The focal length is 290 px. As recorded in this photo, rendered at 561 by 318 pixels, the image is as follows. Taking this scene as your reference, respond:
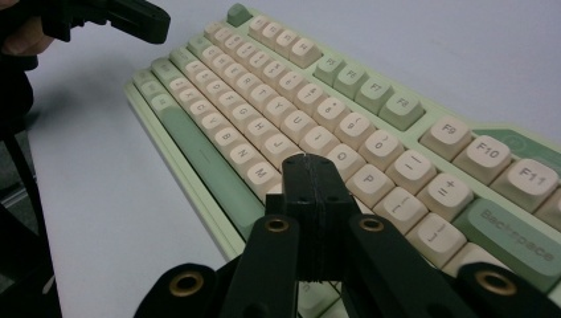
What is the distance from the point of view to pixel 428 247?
11.9 centimetres

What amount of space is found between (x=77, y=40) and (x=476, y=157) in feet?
1.511

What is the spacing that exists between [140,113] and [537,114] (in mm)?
276

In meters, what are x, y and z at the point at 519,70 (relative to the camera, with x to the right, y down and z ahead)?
(0.173, -0.063, 0.206)

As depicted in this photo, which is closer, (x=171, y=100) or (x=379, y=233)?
(x=379, y=233)

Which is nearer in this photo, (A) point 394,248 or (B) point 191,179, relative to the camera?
(A) point 394,248

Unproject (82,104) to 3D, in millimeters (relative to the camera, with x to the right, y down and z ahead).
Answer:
(-196, -54, 284)

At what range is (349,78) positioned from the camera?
17.8cm

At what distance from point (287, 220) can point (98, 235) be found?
171mm

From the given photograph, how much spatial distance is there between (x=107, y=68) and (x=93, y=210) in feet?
0.621

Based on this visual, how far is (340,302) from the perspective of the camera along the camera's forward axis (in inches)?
4.52

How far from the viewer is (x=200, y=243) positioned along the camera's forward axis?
17.2 centimetres

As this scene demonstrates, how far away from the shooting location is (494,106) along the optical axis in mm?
192

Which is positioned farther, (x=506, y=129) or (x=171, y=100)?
(x=171, y=100)

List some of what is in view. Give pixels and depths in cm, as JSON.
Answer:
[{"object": "keyboard", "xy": [318, 111], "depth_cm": 17.2}]

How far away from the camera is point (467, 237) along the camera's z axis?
0.394 ft

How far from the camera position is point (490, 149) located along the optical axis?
13.1 cm

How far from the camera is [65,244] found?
0.189 metres
